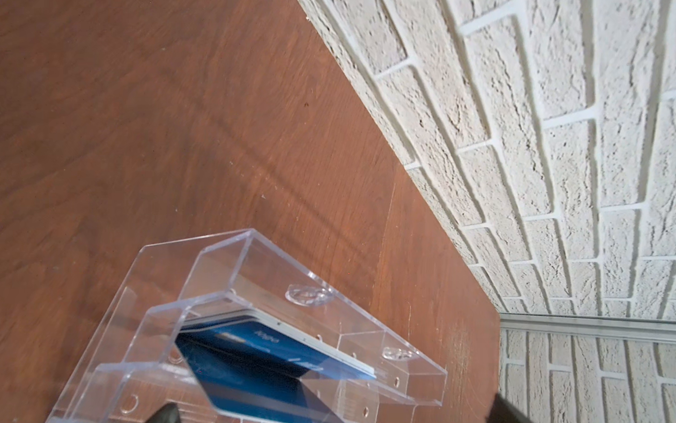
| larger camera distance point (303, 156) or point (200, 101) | Point (303, 156). |
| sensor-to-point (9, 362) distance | 13 cm. |
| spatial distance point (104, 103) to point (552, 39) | 34 cm. |
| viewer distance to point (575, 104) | 32 cm. |
